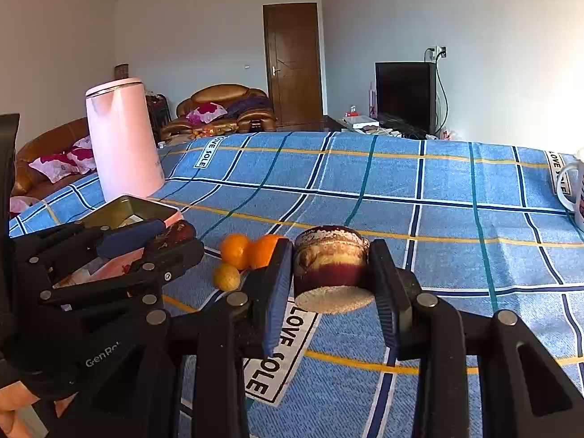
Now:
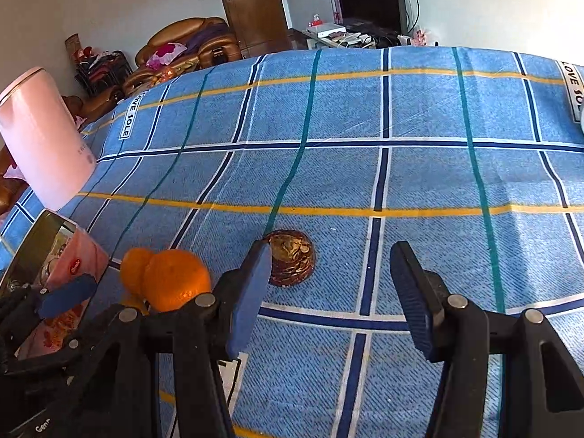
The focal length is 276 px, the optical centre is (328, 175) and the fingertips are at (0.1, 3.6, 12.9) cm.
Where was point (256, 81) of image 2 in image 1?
[327, 149]
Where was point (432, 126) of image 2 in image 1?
[450, 194]
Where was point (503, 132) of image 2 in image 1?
[498, 200]
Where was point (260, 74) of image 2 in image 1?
[331, 145]
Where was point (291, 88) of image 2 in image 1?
[354, 159]
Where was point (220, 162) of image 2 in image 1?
[296, 199]
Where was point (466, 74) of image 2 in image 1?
[476, 161]
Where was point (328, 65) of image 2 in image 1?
[382, 146]
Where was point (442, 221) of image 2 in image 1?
[453, 244]
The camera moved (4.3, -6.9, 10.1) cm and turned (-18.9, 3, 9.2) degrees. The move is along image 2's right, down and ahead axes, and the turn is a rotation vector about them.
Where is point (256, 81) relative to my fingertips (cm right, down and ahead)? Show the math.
Match in image 1: (327, 149)
Lens distortion: too large to triangulate
Estimated depth ≈ 30.1 cm
Right of the camera ≈ -8.5 cm
Down from the camera ≈ -11.1 cm
Offset = (right, down, depth) − fingertips = (-8.5, -11.1, 30.1) − (0.1, 3.6, 12.9) = (-8.6, -14.7, 17.2) cm
Would closing now pinch that exact spot? no
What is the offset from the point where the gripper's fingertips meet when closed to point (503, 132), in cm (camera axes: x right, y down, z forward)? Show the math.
Match in image 1: (498, 200)
Lens distortion: too large to triangulate
Estimated depth ≈ 22.0 cm
Right of the camera ≈ 16.4 cm
Down from the camera ≈ -4.1 cm
Offset = (right, down, depth) − fingertips = (16.4, -4.1, 22.0) − (0.1, 3.6, 12.9) = (16.3, -7.7, 9.1) cm
Would closing now pinch that exact spot? no
